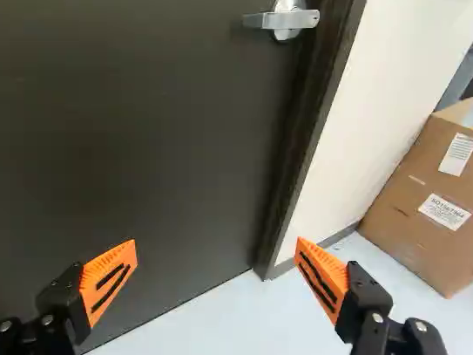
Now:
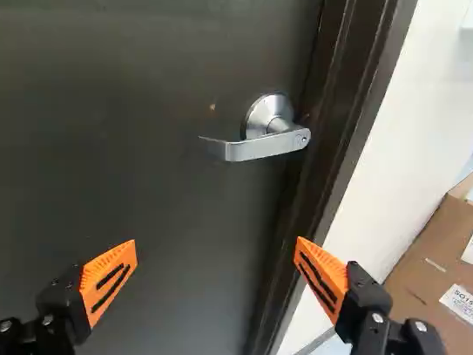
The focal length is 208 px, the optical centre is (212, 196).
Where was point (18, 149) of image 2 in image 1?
[136, 9]
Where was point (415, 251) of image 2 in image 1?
[401, 172]
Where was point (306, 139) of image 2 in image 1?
[316, 19]
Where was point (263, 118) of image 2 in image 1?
[285, 8]
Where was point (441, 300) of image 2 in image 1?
[420, 209]
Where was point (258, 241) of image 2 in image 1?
[273, 132]
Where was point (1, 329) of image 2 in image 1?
on the gripper
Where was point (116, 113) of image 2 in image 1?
out of view
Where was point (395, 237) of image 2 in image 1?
[382, 149]
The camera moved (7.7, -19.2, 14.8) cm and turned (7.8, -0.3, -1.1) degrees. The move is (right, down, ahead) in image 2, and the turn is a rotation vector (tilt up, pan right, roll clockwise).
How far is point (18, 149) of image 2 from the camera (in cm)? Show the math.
Match in image 1: (136, 9)
Lens distortion: small
Corrected for the turn = (136, 9) rotated by (-7.8, 0.3, 1.1) degrees = (148, 54)
Parallax in x = 148 - 18 = 130 px
Pixels from centre = 148 - 212 = -64 px
Depth = (focal length * move right - pixels from centre * move ahead) / parallax = (208 * 7.7 - (-64) * 14.8) / 130 = (1601.6 - (-947.2)) / 130 = 2548.8 / 130 = 19.6 cm
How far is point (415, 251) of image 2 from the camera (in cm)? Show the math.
Match in image 1: (401, 172)
Lens distortion: too large to triangulate
Depth: about 83.1 cm
